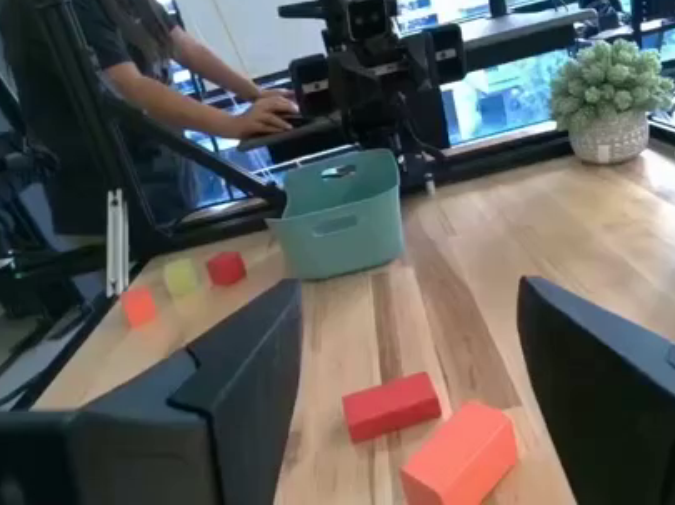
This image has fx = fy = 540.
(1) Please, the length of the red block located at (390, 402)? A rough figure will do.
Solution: 6 cm
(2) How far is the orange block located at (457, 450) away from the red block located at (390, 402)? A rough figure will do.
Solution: 7 cm
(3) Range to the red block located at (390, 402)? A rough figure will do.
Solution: 34 cm
